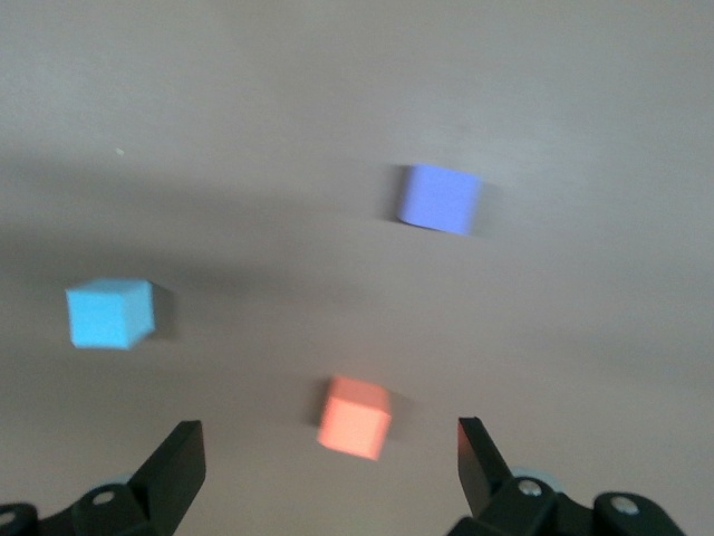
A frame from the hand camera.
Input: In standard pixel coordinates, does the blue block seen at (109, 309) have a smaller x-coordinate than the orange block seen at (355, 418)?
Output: yes
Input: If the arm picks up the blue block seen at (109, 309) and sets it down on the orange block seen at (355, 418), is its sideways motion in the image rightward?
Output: yes
